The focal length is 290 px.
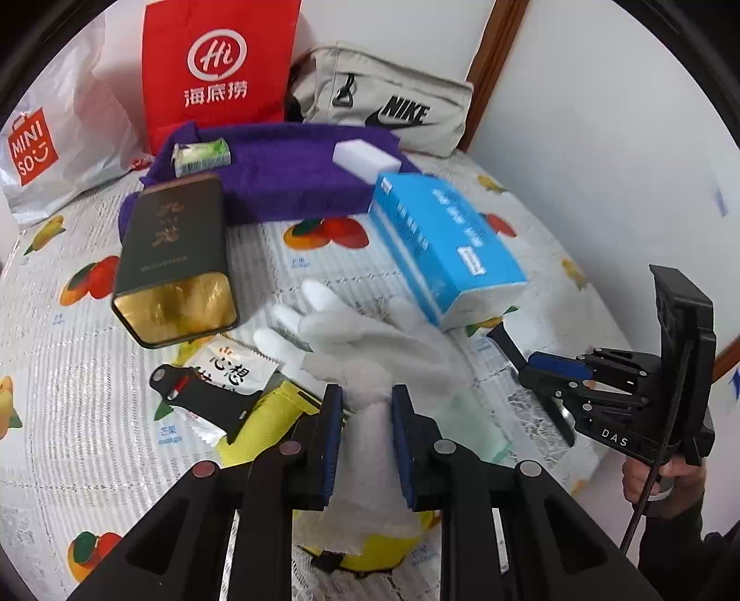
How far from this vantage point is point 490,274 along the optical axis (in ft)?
0.655

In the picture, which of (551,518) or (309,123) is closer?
(551,518)

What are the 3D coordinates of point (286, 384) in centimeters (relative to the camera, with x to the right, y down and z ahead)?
(-4.2, 3.4, 14.6)

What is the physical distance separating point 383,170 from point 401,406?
1.014ft

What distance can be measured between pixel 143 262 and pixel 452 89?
577 mm

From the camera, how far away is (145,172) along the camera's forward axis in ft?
0.890

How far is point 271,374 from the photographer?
156mm

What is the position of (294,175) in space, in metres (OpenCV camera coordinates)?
(-0.087, -0.179, 0.311)

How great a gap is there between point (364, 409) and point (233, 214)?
8.65 inches

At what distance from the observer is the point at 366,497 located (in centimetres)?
9.7

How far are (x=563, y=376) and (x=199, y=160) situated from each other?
1.436ft

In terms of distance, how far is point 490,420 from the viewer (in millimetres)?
193

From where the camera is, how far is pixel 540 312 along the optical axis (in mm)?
280

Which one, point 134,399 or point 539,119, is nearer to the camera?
point 134,399

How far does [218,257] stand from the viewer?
145 mm

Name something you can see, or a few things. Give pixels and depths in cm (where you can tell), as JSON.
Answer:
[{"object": "purple towel", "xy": [287, 171], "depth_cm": 31.5}, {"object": "red bag", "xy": [218, 65]}, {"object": "white glove", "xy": [370, 342], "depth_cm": 18.5}, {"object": "green tissue pack", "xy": [201, 156], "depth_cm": 26.5}, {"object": "dark tea tin", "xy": [176, 264], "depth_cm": 13.3}, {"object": "blue tissue pack", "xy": [439, 246], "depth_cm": 20.5}]

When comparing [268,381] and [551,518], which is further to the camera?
[268,381]

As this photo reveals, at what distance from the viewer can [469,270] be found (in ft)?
0.642
